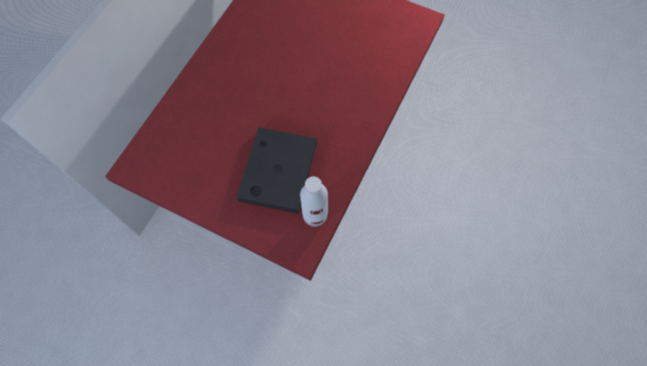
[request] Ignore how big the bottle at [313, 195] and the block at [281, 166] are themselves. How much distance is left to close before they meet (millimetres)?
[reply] 7
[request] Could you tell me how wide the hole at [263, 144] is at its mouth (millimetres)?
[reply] 16
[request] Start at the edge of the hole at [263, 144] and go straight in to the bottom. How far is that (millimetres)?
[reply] 5
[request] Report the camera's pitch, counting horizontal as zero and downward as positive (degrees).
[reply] 67
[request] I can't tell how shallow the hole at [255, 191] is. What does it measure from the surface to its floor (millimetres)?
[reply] 8
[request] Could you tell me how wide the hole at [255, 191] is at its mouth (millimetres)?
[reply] 25
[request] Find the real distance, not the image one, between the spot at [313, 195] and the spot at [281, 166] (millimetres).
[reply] 184
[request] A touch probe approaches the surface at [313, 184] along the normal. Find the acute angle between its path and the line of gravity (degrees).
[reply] 0
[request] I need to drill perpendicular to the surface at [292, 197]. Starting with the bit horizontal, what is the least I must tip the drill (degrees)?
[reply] 90
